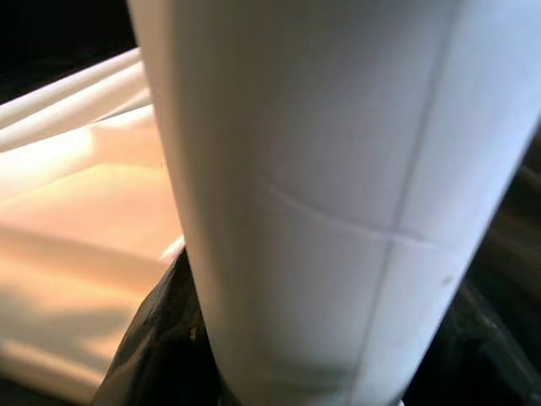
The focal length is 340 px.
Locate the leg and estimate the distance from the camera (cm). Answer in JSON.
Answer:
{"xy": [339, 169], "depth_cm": 4.4}

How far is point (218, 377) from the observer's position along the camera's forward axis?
0.205ft

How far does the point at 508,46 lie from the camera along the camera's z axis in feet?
0.132

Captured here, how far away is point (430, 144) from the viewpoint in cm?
4.4

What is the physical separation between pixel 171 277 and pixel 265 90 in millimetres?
41

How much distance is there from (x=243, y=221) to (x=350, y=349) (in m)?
0.026

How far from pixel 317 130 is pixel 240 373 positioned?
0.043 meters

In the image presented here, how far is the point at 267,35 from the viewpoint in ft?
0.125

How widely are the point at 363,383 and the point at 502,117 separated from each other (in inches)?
1.77

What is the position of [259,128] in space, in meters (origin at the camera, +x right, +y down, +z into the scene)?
(-0.001, -0.009, 0.043)

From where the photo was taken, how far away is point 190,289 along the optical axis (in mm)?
62

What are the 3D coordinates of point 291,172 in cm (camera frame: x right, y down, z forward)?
(0.3, -0.3, 4.5)

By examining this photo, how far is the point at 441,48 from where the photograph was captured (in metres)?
0.038

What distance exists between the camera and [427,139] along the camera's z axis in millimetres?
43

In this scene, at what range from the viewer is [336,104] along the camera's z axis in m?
0.040
